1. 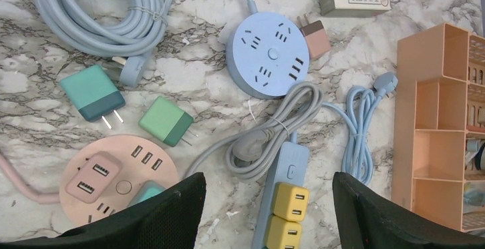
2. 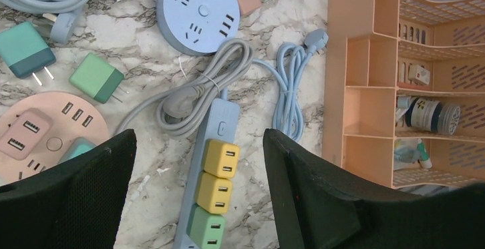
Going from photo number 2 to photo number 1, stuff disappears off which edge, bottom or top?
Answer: bottom
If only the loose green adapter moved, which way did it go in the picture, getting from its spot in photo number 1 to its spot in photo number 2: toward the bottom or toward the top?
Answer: toward the top
